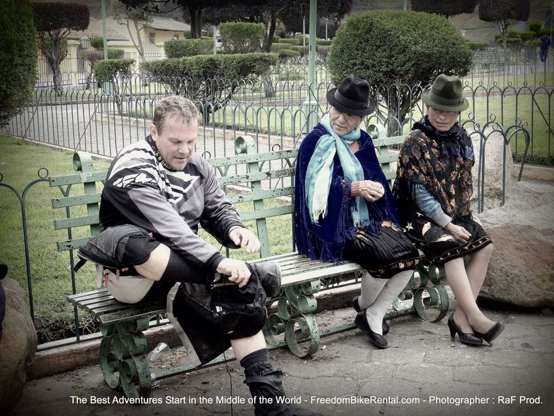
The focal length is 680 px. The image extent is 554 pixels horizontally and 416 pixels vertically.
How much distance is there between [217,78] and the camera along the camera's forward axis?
578 inches

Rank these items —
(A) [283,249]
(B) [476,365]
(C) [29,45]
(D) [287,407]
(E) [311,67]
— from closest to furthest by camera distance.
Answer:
(D) [287,407]
(B) [476,365]
(A) [283,249]
(C) [29,45]
(E) [311,67]

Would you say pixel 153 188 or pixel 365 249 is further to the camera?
pixel 365 249

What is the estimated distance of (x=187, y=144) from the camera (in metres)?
3.23

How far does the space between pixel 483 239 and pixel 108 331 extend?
2.22m

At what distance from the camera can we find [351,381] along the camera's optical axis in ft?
11.7

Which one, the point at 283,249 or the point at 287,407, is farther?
the point at 283,249

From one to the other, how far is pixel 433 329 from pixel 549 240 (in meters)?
0.96

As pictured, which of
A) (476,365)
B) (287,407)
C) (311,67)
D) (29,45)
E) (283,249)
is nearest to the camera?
(287,407)

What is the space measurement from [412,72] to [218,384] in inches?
312

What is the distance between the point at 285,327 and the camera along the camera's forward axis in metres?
3.94

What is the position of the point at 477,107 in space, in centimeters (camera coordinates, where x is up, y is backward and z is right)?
(229, -1559, 458)

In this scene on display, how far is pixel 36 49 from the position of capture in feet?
31.1

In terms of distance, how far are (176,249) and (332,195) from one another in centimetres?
123

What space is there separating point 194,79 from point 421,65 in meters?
6.49

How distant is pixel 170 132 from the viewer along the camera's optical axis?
3.19 metres

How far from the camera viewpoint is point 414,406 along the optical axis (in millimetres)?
3304

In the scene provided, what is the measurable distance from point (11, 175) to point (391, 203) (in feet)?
21.7

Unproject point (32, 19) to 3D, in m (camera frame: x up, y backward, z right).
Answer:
(2.47, -8.99, -3.22)

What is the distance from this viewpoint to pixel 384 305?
4.02 m

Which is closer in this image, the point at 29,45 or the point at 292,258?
the point at 292,258

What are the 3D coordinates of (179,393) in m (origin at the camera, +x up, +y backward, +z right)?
(-0.94, -3.46, -0.49)

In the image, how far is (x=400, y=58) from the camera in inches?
403
